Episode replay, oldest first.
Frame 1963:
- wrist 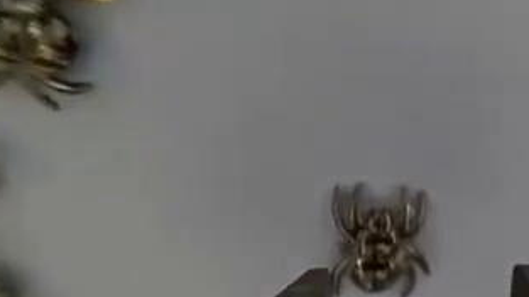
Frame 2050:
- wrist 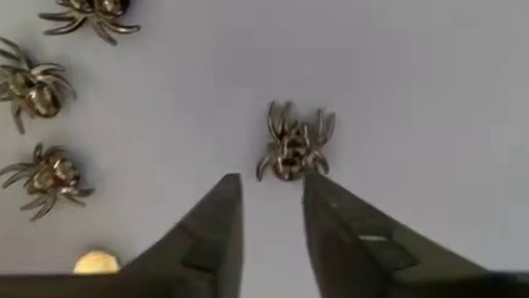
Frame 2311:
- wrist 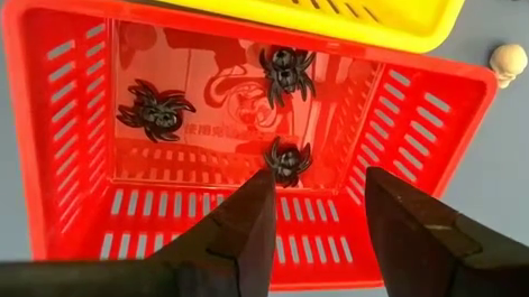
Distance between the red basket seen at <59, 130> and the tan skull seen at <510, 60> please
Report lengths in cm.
20.3 centimeters
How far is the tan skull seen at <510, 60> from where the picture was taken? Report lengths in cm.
That's 17.5 centimeters.
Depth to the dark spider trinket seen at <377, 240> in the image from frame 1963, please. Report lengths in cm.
About 13.1 centimeters.
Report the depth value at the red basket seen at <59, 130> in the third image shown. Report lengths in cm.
Its depth is about 12.4 centimeters.
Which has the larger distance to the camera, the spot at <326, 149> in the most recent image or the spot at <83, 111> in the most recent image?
The spot at <326, 149> in the most recent image sits farther back.
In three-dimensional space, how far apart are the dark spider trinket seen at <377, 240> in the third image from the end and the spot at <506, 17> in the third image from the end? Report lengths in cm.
I'd say 6.0 centimeters.
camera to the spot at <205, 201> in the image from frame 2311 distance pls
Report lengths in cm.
The depth is 19.3 centimeters.
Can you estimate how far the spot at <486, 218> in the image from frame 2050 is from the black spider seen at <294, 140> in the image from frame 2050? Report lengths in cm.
About 7.9 centimeters apart.
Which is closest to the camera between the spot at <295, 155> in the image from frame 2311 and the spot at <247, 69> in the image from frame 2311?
The spot at <247, 69> in the image from frame 2311 is nearer.
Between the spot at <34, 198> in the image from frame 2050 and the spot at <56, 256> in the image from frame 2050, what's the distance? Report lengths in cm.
I'd say 2.7 centimeters.
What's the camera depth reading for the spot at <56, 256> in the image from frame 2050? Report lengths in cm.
About 15.8 centimeters.
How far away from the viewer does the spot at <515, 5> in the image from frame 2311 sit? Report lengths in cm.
It's about 17.2 centimeters away.
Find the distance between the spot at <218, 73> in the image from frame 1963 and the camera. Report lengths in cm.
Depth: 12.9 centimeters.
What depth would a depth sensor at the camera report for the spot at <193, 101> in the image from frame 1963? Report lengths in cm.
Approximately 13.1 centimeters.
